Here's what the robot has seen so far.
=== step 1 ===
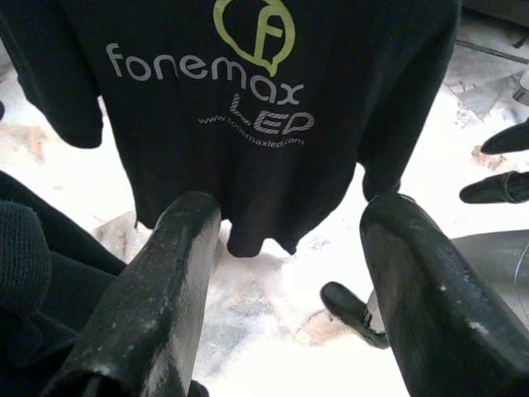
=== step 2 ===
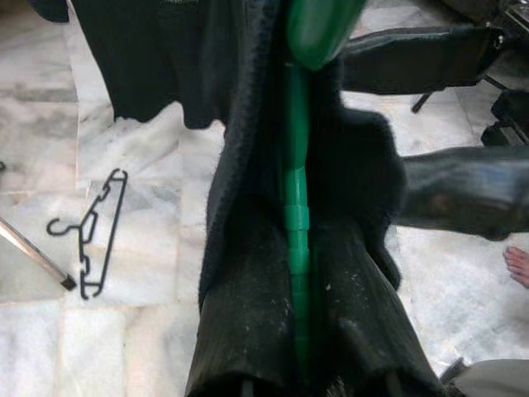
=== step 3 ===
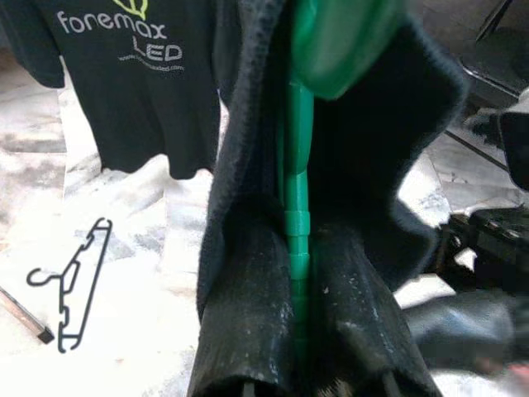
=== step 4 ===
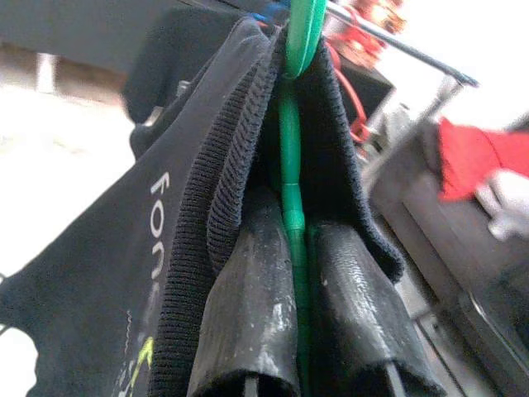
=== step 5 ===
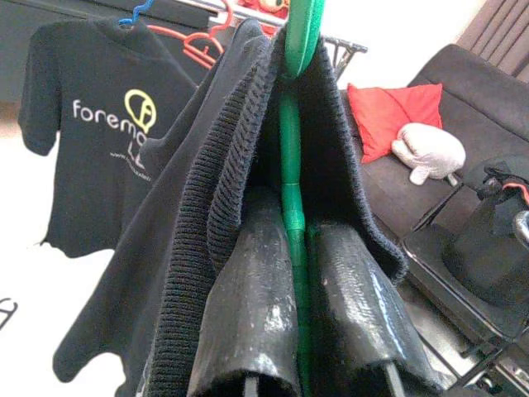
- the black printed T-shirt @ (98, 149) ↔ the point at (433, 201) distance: 117.4 cm.
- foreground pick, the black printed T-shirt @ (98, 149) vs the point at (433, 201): The black printed T-shirt @ (98, 149).
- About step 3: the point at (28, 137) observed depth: 114.3 cm.
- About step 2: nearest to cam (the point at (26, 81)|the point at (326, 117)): The point at (326, 117).
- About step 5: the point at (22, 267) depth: 90.6 cm.
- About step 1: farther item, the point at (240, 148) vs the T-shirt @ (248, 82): The point at (240, 148).
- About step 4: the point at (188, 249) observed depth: 8.4 cm.
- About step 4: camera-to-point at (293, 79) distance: 7.7 cm.
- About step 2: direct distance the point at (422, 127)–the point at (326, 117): 116.5 cm.
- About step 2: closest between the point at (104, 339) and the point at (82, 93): The point at (104, 339).
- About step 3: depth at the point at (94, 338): 80.9 cm.
